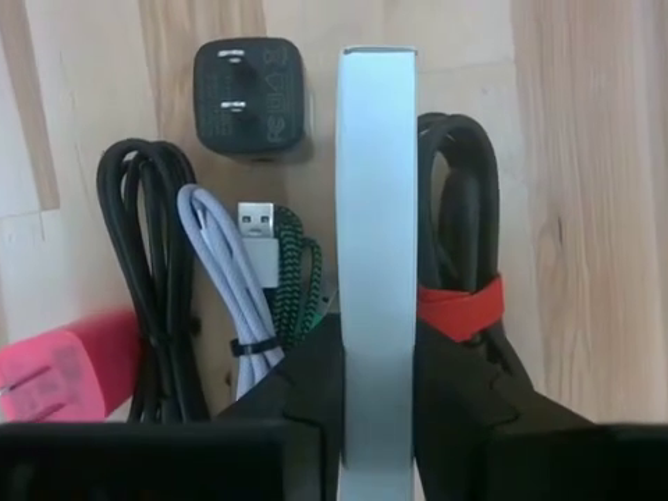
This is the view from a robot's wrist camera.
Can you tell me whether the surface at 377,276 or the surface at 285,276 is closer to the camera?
surface at 377,276
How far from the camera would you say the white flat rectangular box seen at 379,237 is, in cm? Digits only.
8.5
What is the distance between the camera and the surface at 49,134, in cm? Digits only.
17.4
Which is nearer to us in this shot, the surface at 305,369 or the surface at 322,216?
surface at 305,369
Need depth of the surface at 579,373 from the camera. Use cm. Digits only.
17.0
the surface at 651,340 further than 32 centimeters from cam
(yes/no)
No
